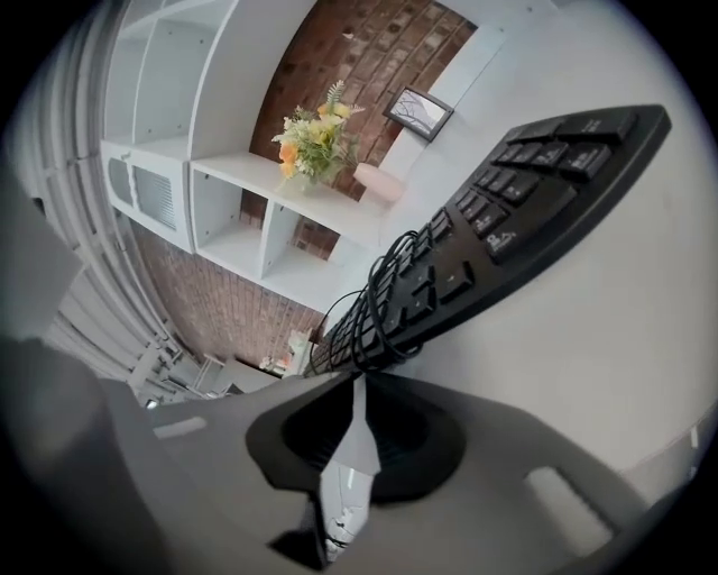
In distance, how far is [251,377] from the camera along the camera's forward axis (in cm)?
180.3

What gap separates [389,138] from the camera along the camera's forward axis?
1.374ft

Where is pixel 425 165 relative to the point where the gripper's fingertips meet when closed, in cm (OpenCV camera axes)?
(14.8, -32.4, 20.4)

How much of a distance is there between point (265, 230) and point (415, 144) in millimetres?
443

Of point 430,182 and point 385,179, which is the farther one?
point 385,179

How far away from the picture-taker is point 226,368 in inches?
67.72

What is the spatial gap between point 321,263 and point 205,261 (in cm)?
83.2

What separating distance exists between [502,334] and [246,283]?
3.774 feet

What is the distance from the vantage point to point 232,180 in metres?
0.266

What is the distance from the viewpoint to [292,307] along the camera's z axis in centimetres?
101.5

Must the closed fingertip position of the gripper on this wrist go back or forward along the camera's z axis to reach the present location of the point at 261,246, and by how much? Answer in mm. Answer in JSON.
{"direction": "forward", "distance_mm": 272}

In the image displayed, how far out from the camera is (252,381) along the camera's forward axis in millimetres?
1782

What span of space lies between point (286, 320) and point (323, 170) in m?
1.045

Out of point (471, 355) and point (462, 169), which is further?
point (462, 169)

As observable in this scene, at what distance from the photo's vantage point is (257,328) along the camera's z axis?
4.151ft

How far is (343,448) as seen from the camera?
0.172 metres

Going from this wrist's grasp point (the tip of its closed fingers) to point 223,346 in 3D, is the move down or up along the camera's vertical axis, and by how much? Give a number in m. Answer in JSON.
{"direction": "down", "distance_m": 0.655}

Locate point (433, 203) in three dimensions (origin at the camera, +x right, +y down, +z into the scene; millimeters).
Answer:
(104, -123, 219)

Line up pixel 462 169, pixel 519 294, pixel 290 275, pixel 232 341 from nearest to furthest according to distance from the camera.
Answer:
pixel 519 294 < pixel 462 169 < pixel 290 275 < pixel 232 341

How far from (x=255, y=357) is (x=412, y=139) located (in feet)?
7.607

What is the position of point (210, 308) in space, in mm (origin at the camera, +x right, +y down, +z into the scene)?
(-1301, 158, 1189)

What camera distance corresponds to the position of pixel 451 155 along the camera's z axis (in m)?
0.222

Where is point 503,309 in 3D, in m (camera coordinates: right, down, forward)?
(0.087, 0.012, 0.087)

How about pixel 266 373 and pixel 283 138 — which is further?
pixel 266 373

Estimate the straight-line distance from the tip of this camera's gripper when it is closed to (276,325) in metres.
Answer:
1.266

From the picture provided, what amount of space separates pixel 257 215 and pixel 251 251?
238 mm

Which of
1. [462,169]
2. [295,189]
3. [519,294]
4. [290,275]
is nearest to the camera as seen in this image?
[519,294]
